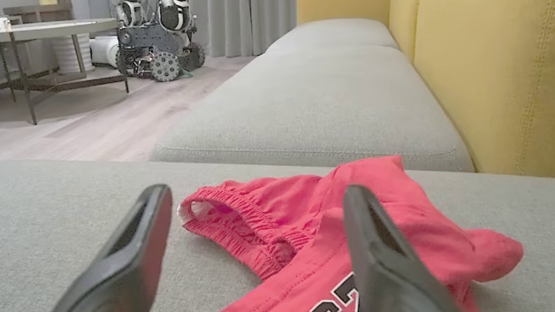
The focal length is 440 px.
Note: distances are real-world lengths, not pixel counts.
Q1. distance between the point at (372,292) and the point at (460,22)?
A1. Around 943 millimeters

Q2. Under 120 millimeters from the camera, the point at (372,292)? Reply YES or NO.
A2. YES

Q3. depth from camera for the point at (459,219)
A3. Around 400 millimeters

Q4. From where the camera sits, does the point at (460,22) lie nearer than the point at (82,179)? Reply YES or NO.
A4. NO

